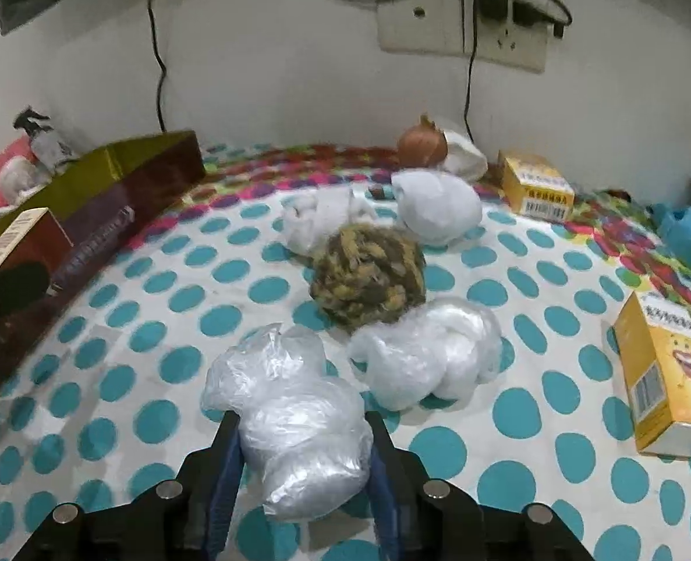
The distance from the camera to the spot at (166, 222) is 28.6 cm.
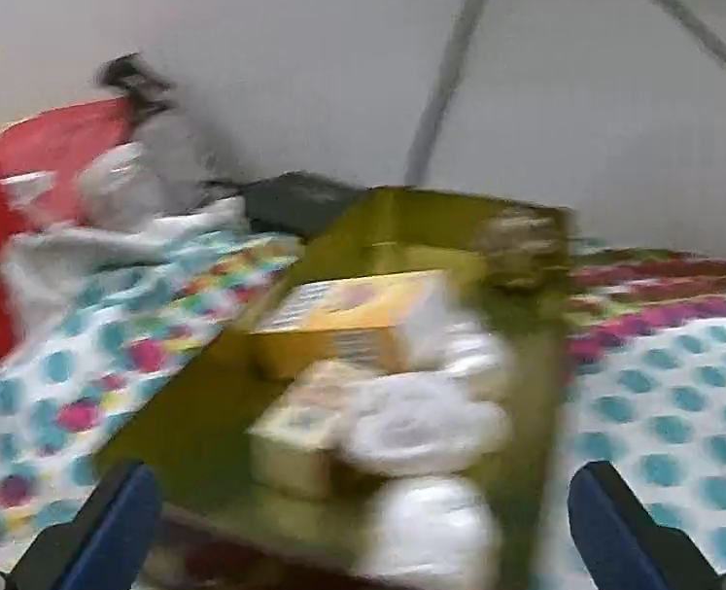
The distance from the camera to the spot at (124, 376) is 32.2 cm.
